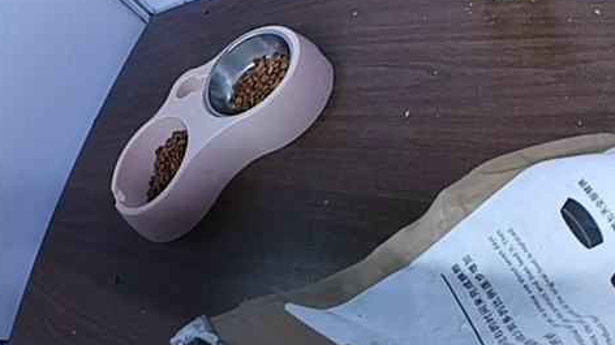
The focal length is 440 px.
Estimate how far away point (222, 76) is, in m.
0.509
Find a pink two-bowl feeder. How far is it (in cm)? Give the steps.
Location: (227, 139)
Edges: (118, 210), (312, 43)
Apparent span = sqrt((312 - 118)^2 + (210 - 43)^2) = 256 px
Physical span: about 28.9 cm
Depth = focal length * physical span / apparent span = 440 * 28.9 / 256 = 49.7 cm
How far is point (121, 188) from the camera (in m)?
0.520
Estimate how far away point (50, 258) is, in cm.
64.0
